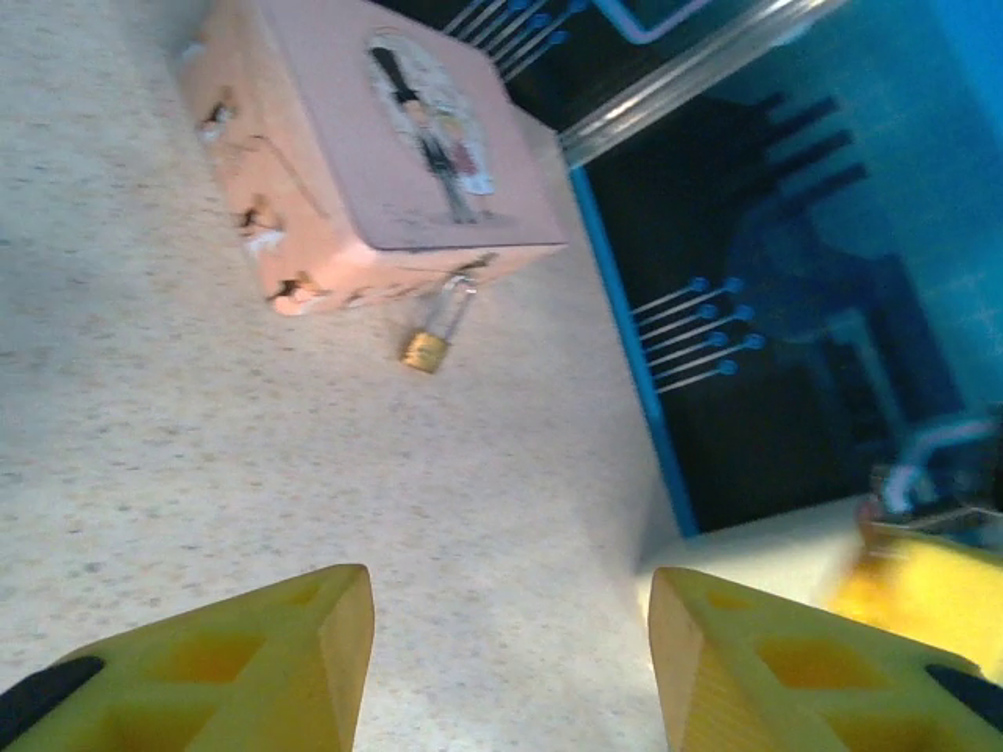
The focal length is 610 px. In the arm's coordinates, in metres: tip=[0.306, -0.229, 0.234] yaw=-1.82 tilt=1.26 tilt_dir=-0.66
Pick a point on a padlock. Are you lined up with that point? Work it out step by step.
Padlock: pixel (431, 337)
Spot straight below the gripper: (19, 692)
Gap right in the picture: about 0.152 m
Gap up in the picture: about 0.232 m
Picture right, in the arm's axes = (cos(yaw), sin(yaw)) = (cos(-1.82), sin(-1.82)) = (-0.247, -0.969)
Picture up, in the arm's axes = (-sin(yaw), cos(yaw)) = (0.969, -0.247)
Move = gap right * picture right + gap up * picture up = 0.152 * (-0.247, -0.969) + 0.232 * (0.969, -0.247) = (0.187, -0.205) m
New position = tip + move = (0.306, -0.229) + (0.187, -0.205) = (0.493, -0.434) m
Length of the move = sqrt(0.187^2 + (-0.205)^2) = 0.277 m
Lined up (within 0.02 m)? 0.277 >= 0.02, so no
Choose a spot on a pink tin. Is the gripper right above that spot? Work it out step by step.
Pink tin: pixel (392, 141)
Spot straight below the gripper: (19, 692)
Gap right in the picture: about 0.052 m
Gap up in the picture: about 0.288 m
Picture right, in the arm's axes = (cos(yaw), sin(yaw)) = (cos(-1.82), sin(-1.82)) = (-0.247, -0.969)
Picture up, in the arm's axes = (-sin(yaw), cos(yaw)) = (0.969, -0.247)
Move = gap right * picture right + gap up * picture up = 0.052 * (-0.247, -0.969) + 0.288 * (0.969, -0.247) = (0.266, -0.122) m
New position = tip + move = (0.306, -0.229) + (0.266, -0.122) = (0.572, -0.351) m
Length of the move = sqrt(0.266^2 + (-0.122)^2) = 0.293 m
Lined up (within 0.02 m)? 0.293 >= 0.02, so no
